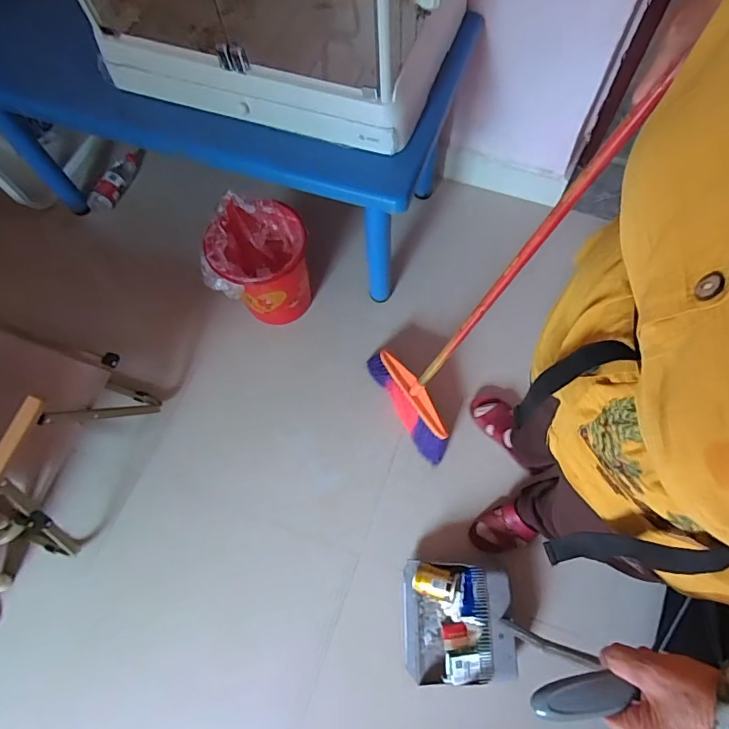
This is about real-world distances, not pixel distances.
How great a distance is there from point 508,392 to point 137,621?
3.490 ft

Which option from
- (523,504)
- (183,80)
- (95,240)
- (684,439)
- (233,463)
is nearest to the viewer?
(684,439)

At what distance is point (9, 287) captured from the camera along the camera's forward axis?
4.781ft

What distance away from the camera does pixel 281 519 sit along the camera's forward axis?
46.93 inches

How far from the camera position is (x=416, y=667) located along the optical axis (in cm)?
100.8

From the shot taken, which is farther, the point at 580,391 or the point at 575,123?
the point at 575,123

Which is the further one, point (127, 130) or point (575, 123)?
point (575, 123)

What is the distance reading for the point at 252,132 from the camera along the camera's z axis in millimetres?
1004

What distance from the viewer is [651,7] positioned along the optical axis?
1087mm

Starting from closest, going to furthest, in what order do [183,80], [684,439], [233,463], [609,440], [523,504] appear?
[684,439]
[609,440]
[183,80]
[523,504]
[233,463]

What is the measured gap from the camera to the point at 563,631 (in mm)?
1035

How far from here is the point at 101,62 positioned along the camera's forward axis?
38.74 inches

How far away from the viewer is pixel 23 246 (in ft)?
4.76

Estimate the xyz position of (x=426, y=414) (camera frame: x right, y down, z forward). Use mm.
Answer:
(159, 128, 1176)

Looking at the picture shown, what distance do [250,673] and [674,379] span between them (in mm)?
1236

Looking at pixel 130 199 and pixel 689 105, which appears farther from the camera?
pixel 130 199

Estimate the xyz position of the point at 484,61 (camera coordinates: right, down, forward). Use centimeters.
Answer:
(31.5, -78.5, 123.0)

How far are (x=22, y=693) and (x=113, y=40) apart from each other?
1324 millimetres

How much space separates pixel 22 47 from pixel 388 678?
64.57 inches

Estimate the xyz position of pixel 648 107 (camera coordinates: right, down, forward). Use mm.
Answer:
(349, -315, 565)

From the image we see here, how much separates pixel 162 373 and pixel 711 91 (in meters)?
1.34

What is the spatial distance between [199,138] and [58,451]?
767 mm

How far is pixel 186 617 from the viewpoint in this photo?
45.00 inches
